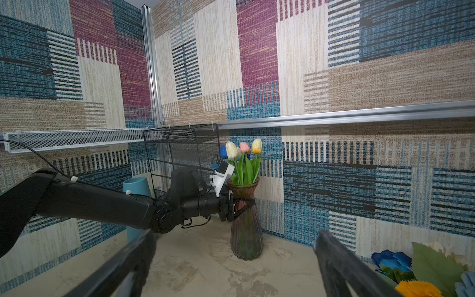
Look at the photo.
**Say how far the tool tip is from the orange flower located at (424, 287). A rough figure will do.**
Something like 17 in.

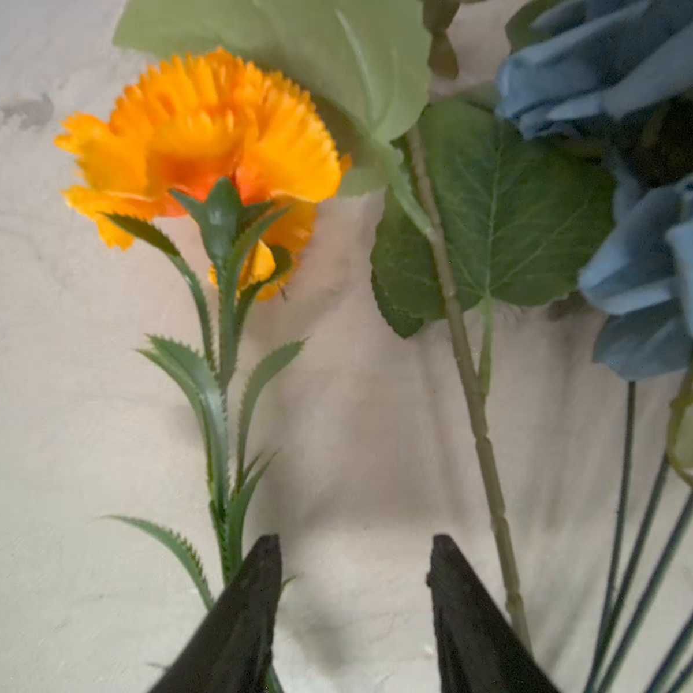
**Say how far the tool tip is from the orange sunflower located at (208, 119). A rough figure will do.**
Something like 4 in.

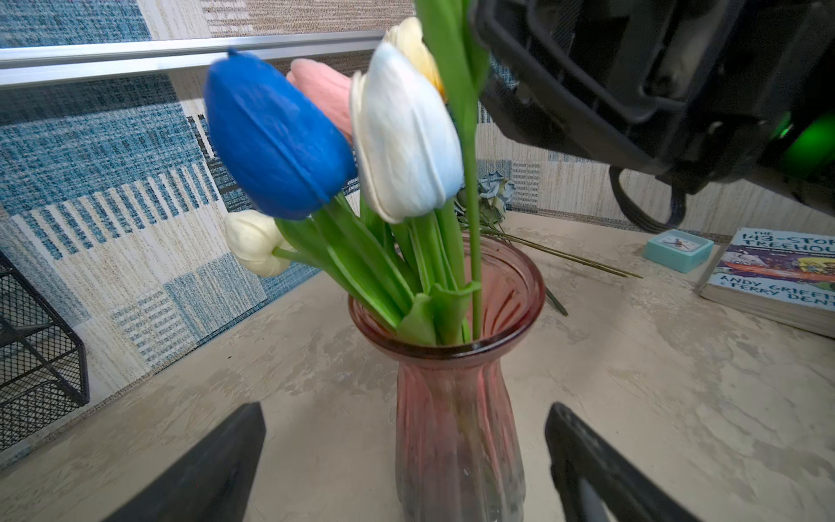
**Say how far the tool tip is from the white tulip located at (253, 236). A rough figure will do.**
Something like 5 in.

